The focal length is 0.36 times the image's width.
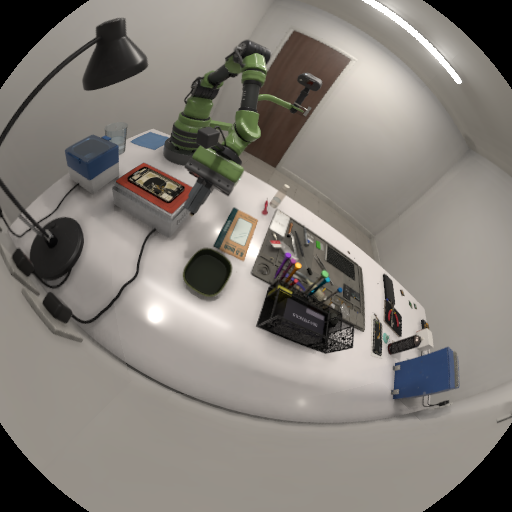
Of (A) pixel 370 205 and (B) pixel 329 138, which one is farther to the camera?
(A) pixel 370 205

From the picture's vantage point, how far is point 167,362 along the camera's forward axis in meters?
0.274

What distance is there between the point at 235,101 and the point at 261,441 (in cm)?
293.7

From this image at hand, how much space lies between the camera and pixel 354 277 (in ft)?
2.137

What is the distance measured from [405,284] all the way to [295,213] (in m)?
2.092

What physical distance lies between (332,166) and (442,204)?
171.6 cm

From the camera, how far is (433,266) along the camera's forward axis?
1.434 m

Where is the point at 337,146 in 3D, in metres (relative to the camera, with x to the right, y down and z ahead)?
(1.094, -1.470, 2.002)

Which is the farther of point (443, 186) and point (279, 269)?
point (443, 186)

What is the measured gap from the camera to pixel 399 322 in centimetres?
62.5

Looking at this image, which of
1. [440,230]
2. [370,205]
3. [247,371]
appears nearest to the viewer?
[247,371]

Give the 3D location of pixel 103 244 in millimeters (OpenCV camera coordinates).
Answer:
(-350, -26, 321)

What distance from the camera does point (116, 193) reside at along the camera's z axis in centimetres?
34.2

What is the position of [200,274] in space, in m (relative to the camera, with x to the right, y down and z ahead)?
(-0.124, 0.041, 0.398)

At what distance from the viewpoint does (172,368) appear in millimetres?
272

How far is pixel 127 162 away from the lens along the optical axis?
46.8 centimetres

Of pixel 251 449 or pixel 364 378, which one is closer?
pixel 251 449

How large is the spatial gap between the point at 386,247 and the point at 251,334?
9.473ft

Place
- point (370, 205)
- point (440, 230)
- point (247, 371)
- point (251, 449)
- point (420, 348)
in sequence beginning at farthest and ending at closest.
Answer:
point (370, 205)
point (440, 230)
point (420, 348)
point (247, 371)
point (251, 449)

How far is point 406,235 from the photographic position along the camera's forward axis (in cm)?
205.0

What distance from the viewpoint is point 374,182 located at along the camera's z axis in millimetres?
2155

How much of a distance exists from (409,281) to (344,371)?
6.897 feet

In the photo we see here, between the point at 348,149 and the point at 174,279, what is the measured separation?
2608mm
